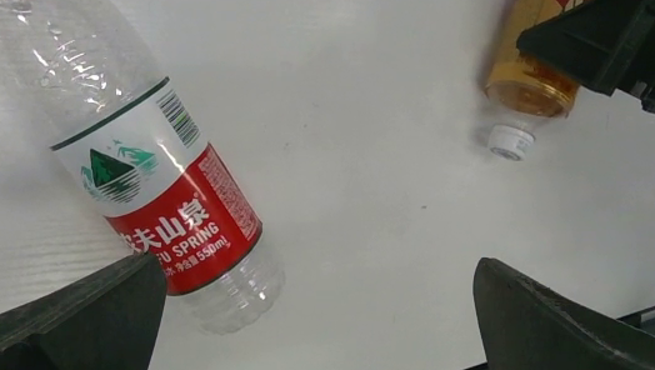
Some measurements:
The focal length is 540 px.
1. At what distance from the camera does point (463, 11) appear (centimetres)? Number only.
41.3
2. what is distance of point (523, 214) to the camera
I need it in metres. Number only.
0.471
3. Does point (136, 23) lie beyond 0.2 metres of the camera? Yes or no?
Yes
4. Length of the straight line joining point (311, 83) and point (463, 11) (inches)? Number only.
5.6
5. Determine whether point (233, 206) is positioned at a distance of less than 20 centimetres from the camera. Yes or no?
No
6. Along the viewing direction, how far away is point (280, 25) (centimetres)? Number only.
33.7
